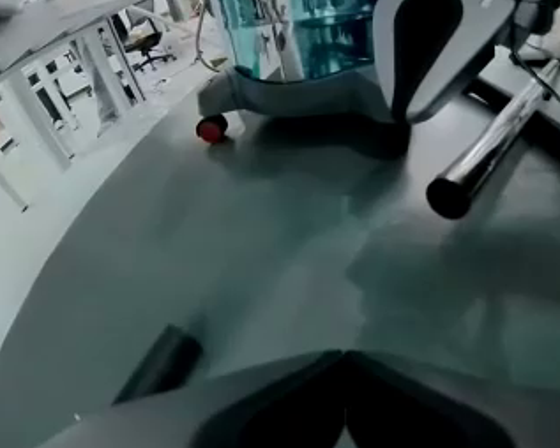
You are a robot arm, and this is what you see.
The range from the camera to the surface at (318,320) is 0.20m.
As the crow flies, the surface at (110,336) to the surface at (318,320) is 0.21m.
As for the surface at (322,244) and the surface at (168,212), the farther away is the surface at (168,212).
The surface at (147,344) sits 0.22m from the camera.
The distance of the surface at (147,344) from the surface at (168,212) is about 0.18m.
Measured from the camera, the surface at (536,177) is 0.22m away.
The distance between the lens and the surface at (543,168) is 0.22m.
